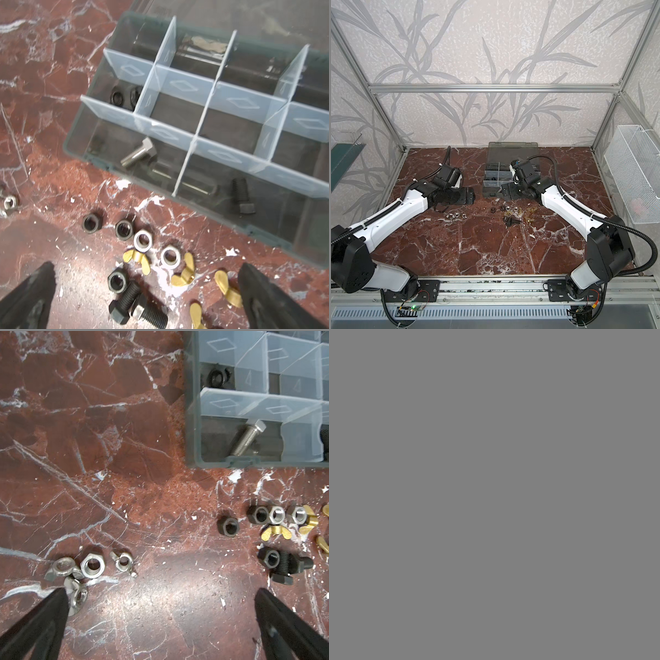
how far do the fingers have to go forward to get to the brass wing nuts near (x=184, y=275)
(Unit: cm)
7.7 cm.

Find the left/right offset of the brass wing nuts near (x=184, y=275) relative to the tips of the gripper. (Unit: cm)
4.8 cm right.

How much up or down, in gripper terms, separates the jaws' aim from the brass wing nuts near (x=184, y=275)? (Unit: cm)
11.5 cm down.

